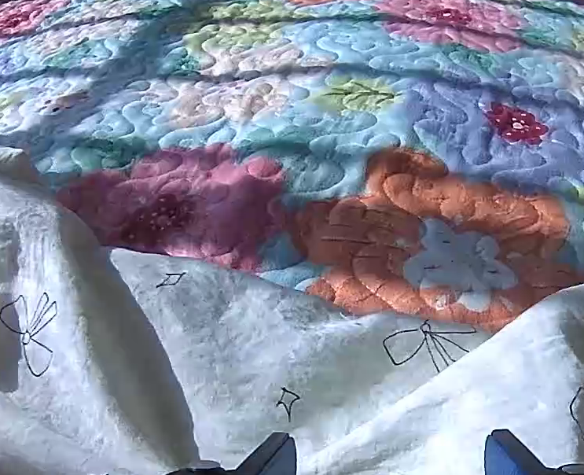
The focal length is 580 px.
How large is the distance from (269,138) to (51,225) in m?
0.198

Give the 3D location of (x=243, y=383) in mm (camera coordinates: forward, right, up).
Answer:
(181, -16, -46)

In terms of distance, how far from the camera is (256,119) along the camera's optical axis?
0.409 metres

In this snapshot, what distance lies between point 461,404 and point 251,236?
6.70 inches

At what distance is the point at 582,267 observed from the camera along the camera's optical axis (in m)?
0.276

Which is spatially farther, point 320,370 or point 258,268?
point 258,268

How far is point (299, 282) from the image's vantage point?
281 millimetres

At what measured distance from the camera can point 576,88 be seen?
16.92 inches

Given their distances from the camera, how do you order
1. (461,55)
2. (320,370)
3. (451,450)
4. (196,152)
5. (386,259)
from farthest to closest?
(461,55) → (196,152) → (386,259) → (320,370) → (451,450)

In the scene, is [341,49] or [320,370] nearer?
[320,370]

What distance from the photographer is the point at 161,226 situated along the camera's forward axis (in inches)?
12.83

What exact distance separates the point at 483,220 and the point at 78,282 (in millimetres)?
211

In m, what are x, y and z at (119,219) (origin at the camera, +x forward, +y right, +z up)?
(0.335, -0.102, 0.012)

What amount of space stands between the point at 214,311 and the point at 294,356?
0.112 ft

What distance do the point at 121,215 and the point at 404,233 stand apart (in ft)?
0.536

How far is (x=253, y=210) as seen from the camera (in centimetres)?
32.4

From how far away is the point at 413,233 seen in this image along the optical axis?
0.301 metres

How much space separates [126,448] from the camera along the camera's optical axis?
0.159 m

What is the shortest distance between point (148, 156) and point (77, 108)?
12.4 centimetres

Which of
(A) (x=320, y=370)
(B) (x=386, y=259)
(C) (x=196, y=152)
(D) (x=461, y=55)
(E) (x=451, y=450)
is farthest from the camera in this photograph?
(D) (x=461, y=55)

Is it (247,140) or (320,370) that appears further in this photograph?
(247,140)

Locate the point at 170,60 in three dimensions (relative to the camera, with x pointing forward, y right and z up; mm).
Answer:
(517, -114, 163)

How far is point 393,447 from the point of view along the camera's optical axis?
165 millimetres
